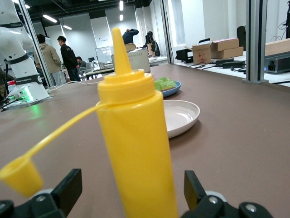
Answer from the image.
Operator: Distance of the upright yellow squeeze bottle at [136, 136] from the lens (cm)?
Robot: 11.0 cm
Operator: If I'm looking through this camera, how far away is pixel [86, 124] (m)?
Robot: 0.496 m
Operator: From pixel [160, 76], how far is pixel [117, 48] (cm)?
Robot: 98.6 cm
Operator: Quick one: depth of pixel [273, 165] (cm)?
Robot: 22.2 cm
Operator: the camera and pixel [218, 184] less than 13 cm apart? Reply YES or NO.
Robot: NO
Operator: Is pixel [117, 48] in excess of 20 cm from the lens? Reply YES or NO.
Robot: NO
